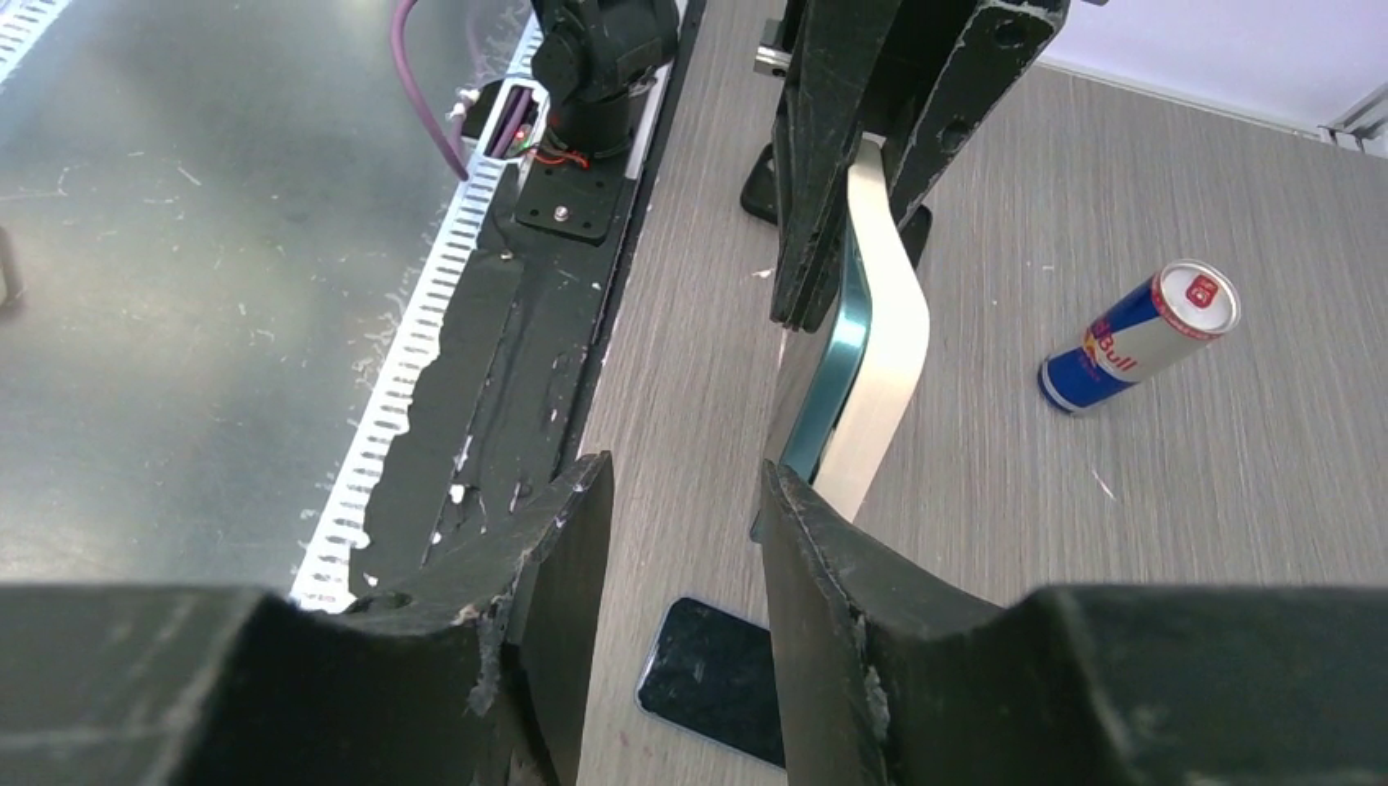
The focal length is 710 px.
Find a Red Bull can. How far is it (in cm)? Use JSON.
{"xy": [1177, 311], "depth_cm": 41.7}
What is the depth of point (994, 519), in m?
0.49
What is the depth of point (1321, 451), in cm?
55.5
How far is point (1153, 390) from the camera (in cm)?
55.5
